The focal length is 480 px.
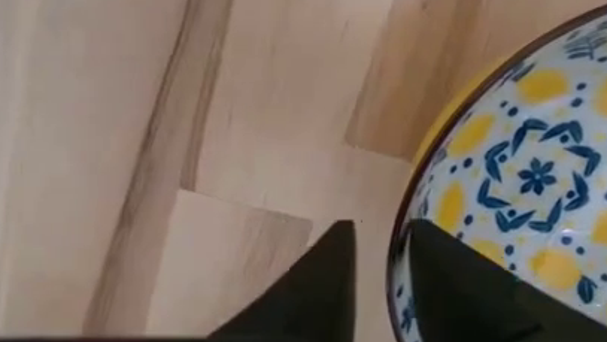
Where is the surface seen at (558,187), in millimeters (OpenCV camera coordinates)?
(73, 5, 133)

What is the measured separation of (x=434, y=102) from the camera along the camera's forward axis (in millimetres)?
151

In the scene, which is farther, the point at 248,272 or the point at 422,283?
the point at 248,272

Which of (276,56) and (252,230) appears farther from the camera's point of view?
(252,230)

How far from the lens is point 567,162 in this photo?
0.130m

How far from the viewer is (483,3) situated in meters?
0.139

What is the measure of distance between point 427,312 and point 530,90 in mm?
66

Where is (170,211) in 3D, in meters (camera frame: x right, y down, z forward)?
(-0.043, 0.013, 0.161)

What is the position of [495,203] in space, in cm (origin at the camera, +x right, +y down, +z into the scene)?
(5.4, 0.9, 13.2)

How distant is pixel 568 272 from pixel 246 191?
10.2 cm

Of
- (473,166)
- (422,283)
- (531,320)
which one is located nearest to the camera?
(531,320)

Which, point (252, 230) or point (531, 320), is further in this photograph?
point (252, 230)

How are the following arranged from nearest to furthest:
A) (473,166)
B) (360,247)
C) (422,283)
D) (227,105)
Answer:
(422,283), (473,166), (227,105), (360,247)

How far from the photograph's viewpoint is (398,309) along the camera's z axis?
0.105 meters

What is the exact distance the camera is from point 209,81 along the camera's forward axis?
146mm

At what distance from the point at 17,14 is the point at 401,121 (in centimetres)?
11.4

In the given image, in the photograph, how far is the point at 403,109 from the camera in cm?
15.1

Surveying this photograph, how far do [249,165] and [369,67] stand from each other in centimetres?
4.9

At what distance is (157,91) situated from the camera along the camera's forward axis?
14.6cm

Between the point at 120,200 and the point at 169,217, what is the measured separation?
0.016 metres

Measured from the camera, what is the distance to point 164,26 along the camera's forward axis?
0.139 m

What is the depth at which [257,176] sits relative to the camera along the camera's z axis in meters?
0.158
